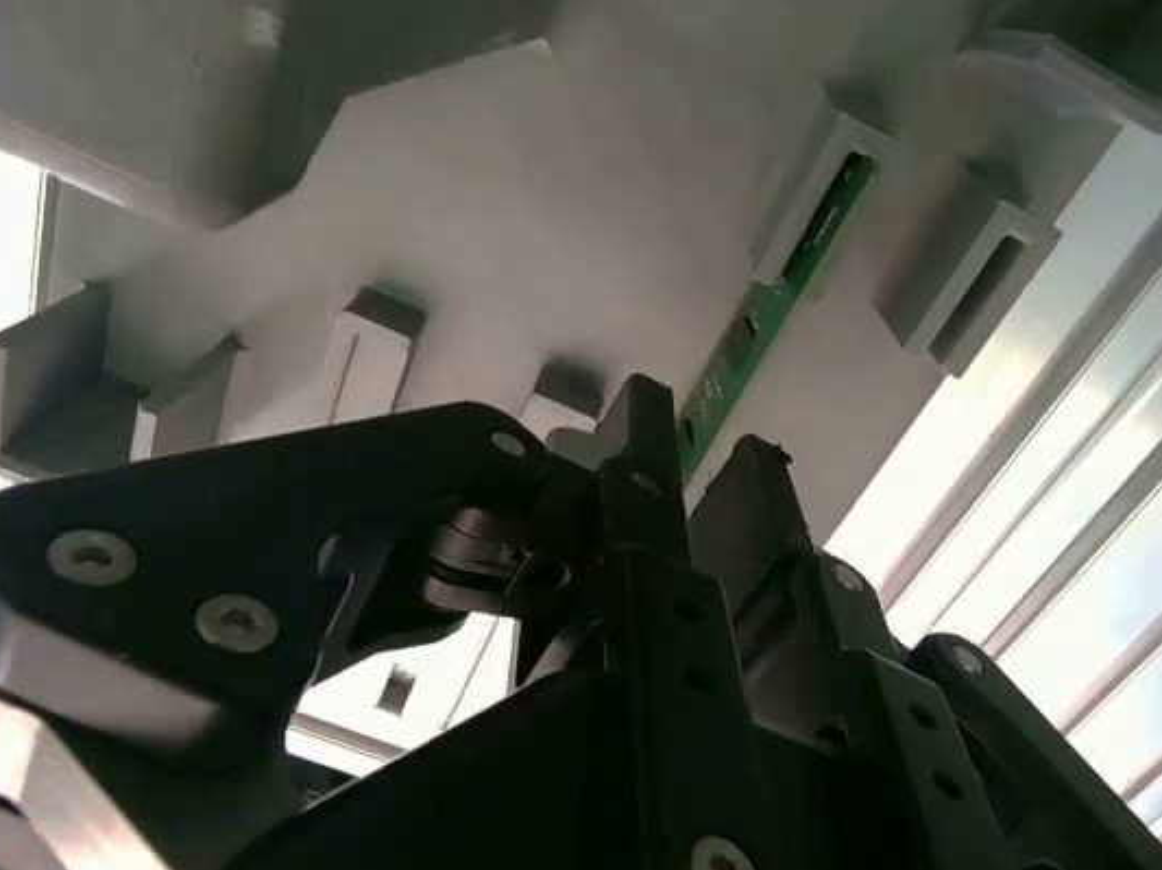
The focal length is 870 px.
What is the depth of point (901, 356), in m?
0.208
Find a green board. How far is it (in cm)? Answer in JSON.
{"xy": [766, 306], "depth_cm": 18.8}
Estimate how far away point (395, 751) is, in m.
0.300
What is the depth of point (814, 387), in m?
0.213
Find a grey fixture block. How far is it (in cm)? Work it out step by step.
Position in the image: (984, 247)
Endpoints: (909, 349), (1012, 206)
Span in the image = √((1012 - 909)² + (349 - 206)²) = 176 px
Physical span ≈ 3.4 cm
Depth = focal length · physical span / span in the image = 870 · 3.4 / 176 = 16.8 cm
